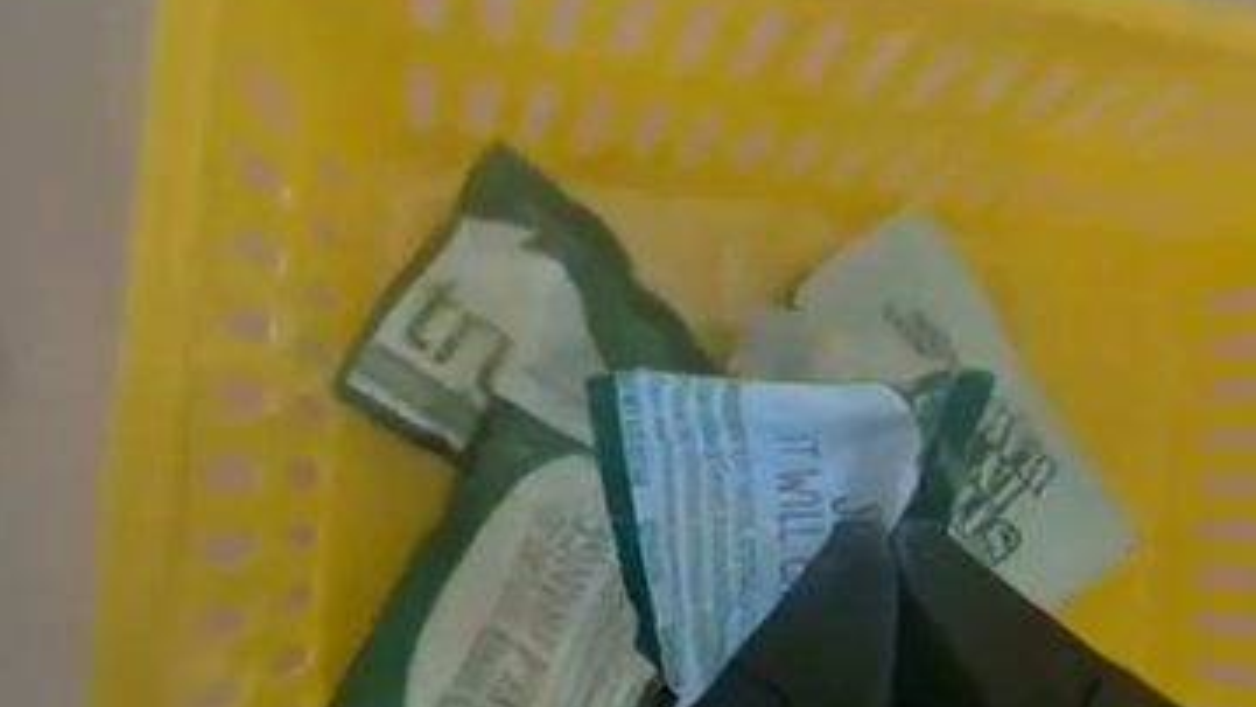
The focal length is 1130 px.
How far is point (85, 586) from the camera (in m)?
0.135
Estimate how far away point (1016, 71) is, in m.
0.127
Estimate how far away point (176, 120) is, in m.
0.092
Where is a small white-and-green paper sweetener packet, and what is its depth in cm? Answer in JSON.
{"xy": [893, 320], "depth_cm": 15.8}
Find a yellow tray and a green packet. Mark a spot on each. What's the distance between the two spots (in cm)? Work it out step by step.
Yellow tray: pixel (1243, 190), depth ≈ 15.5 cm
Green packet: pixel (498, 680), depth ≈ 13.9 cm
Offset across the image ≈ 11.7 cm
Depth offset = 15.5 - 13.9 = 1.6 cm
Distance = √(offset across the image² + depth offset²) = √(11.7² + 1.6²) = 11.8 cm
